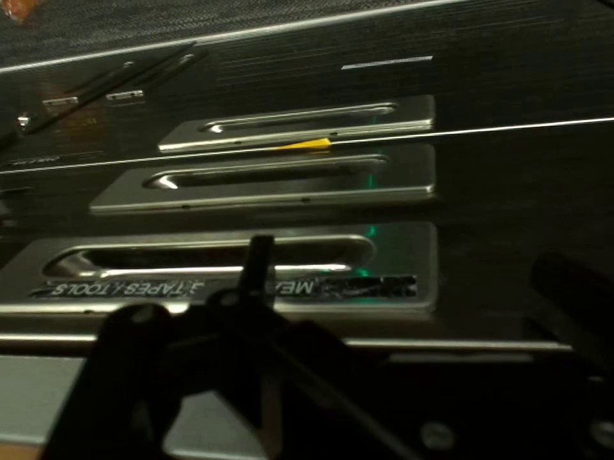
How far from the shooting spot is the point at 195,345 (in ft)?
0.37

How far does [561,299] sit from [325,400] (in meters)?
0.09

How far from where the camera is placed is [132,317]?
0.346ft

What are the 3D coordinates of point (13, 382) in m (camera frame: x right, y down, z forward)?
(-0.113, 0.059, 0.184)

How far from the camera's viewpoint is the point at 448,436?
2.73 inches

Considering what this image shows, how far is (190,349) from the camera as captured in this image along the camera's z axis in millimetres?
112

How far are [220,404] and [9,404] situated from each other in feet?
0.26

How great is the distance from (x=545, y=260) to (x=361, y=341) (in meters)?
0.07

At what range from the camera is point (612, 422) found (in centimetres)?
6.8

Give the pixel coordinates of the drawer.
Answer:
[323,232]

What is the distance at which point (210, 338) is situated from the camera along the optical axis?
11.2 cm

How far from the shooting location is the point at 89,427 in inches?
3.04

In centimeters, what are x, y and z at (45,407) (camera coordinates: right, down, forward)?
(-9.4, 6.4, 17.1)

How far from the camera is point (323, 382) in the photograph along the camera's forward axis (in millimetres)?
80
